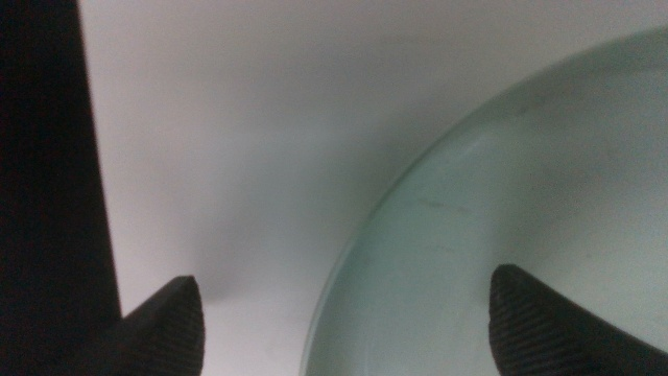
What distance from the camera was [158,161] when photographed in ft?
0.422

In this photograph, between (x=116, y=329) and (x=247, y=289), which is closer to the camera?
(x=116, y=329)

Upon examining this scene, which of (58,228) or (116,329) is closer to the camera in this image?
(116,329)

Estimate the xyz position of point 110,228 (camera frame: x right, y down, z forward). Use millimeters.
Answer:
(-63, 11, 134)

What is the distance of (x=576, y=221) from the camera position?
126 mm

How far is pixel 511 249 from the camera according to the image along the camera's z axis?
0.419ft

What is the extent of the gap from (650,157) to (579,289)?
0.129ft

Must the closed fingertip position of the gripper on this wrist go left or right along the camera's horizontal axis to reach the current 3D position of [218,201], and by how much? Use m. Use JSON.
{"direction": "left", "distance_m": 0.035}

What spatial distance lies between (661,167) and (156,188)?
134 millimetres

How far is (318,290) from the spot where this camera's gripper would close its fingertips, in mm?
14

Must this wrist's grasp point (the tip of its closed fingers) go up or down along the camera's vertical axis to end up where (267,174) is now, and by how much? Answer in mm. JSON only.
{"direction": "up", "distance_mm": 35}

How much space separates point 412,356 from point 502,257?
3.8 cm

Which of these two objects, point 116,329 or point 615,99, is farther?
point 615,99

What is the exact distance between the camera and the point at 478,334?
136 mm

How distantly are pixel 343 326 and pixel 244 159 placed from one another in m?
0.055

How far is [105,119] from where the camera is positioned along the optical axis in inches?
5.02

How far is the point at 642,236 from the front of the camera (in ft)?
0.417

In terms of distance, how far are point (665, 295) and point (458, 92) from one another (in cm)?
8.0

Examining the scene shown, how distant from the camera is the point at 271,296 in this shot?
132 millimetres

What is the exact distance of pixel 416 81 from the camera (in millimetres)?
121

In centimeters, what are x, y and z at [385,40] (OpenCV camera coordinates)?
(1.3, -3.7, 12.0)

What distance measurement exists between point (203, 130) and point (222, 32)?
25 mm

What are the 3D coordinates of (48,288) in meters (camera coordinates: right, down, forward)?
(-0.084, 0.030, 0.140)

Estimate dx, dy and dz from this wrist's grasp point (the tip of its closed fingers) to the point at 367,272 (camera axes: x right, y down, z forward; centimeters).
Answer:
(0.6, -0.8, 1.2)

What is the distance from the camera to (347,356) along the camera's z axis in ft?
0.452
